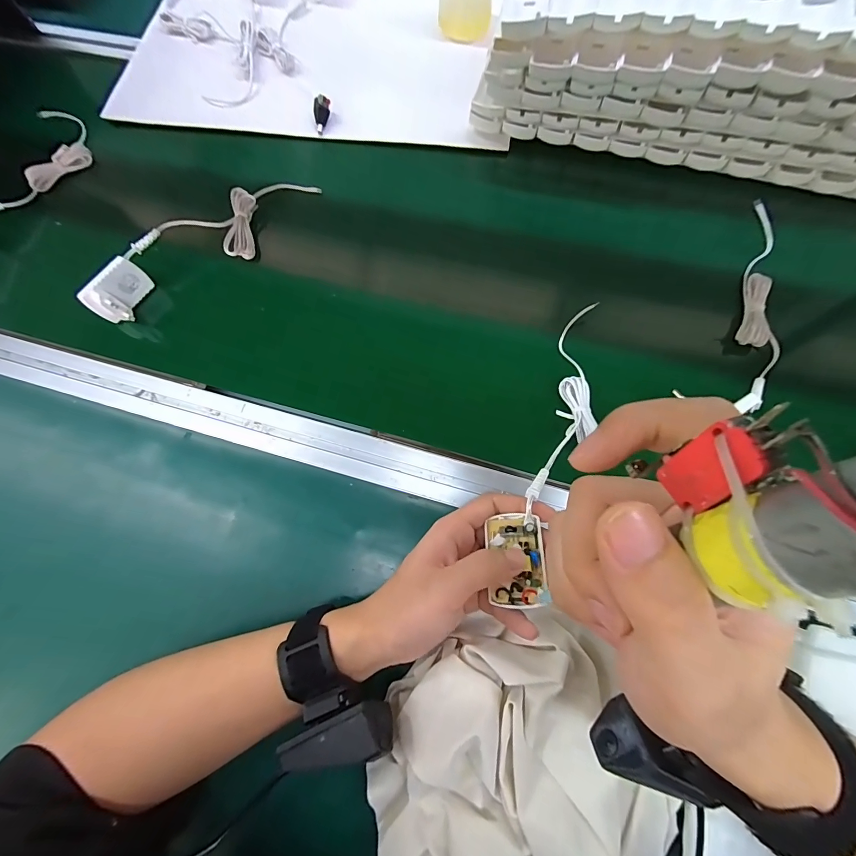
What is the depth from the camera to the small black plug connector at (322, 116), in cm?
46.1
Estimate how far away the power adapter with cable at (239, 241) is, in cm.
41.1
